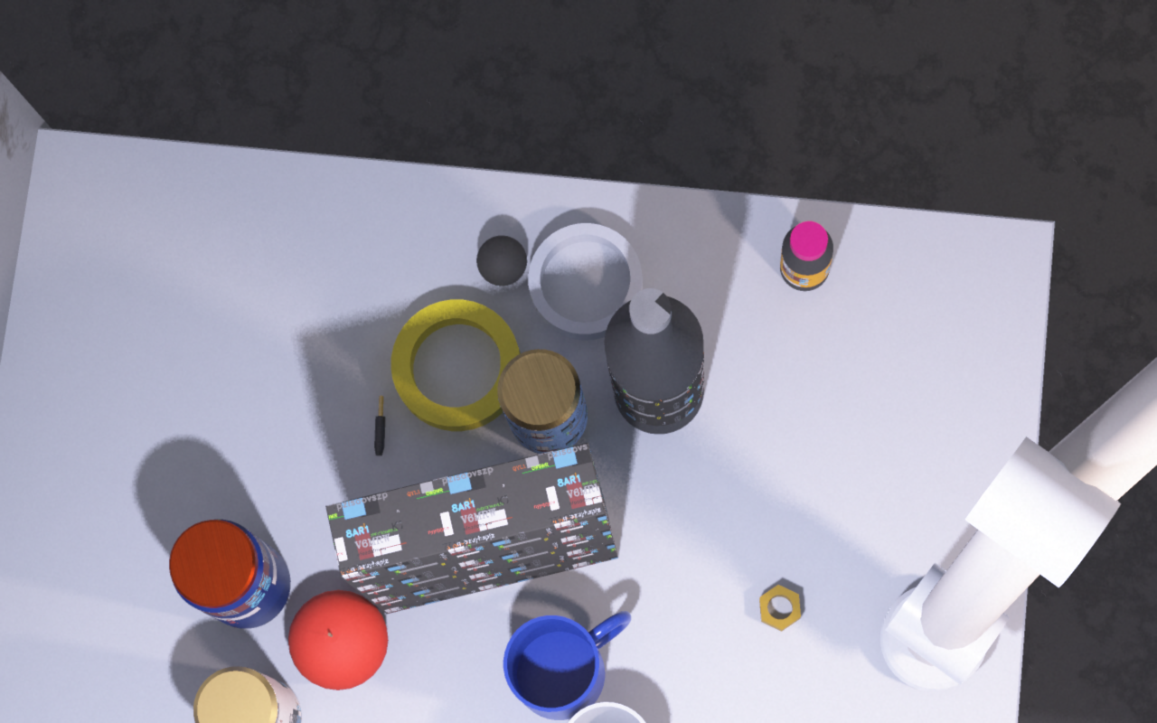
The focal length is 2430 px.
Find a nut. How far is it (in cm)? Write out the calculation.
Location: (790, 597)
Opposite edges: (778, 585), (781, 630)
Size in the image = √((781 − 778)² + (630 − 585)²) = 45 px
True size ≈ 3.7 cm
Depth = focal length × true size ÷ size in the image = 2430 × 3.7 ÷ 45 = 199.8 cm
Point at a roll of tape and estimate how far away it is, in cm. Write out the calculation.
Location: (419, 333)
Opposite edges: (434, 427), (470, 301)
Size in the image = √((470 − 434)² + (427 − 301)²) = 131 px
True size ≈ 11.1 cm
Depth = focal length × true size ÷ size in the image = 2430 × 11.1 ÷ 131 = 205.9 cm
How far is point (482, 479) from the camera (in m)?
1.77
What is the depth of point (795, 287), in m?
2.05
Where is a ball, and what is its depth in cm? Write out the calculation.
Location: (502, 260)
Opposite edges: (501, 235), (501, 286)
Size in the image = 286 − 235 = 51 px
True size ≈ 4.2 cm
Depth = focal length × true size ÷ size in the image = 2430 × 4.2 ÷ 51 = 200.1 cm
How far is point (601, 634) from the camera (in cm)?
191.0
